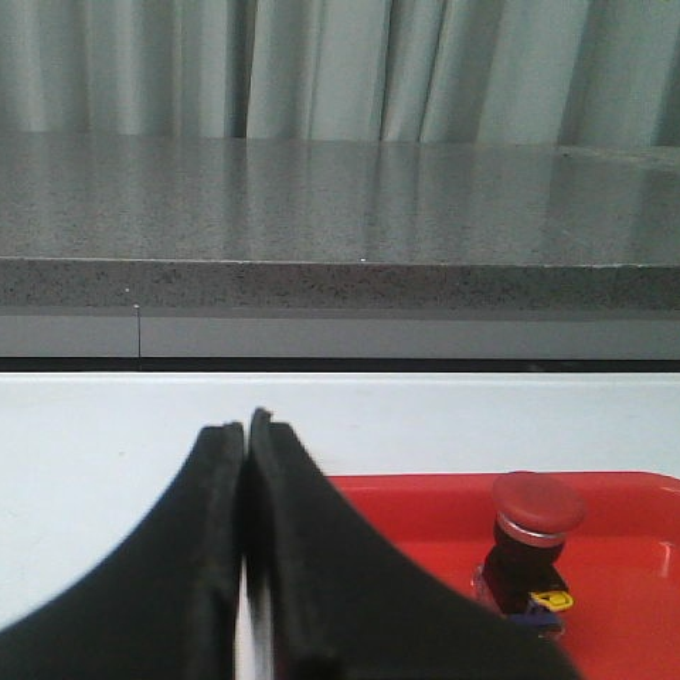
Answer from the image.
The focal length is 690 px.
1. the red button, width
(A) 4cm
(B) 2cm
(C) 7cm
(A)
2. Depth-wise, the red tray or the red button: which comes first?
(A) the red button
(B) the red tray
(A)
